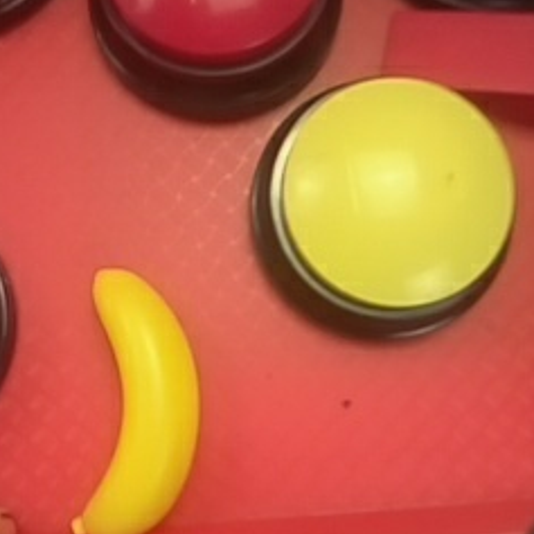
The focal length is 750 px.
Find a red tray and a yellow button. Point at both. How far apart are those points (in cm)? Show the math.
Red tray: pixel (354, 460), depth ≈ 25.2 cm
Yellow button: pixel (390, 174), depth ≈ 22.2 cm
Difference in the image plane ≈ 9.0 cm
Depth difference = 25.2 - 22.2 = 3.0 cm
Total distance = √(difference in the image plane² + depth difference²) = √(9.0² + 3.0²) = 9.5 cm
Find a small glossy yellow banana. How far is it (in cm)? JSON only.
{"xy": [145, 478], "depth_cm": 23.4}
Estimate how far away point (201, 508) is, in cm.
25.1
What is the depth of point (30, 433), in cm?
25.3
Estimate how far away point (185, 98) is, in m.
0.249
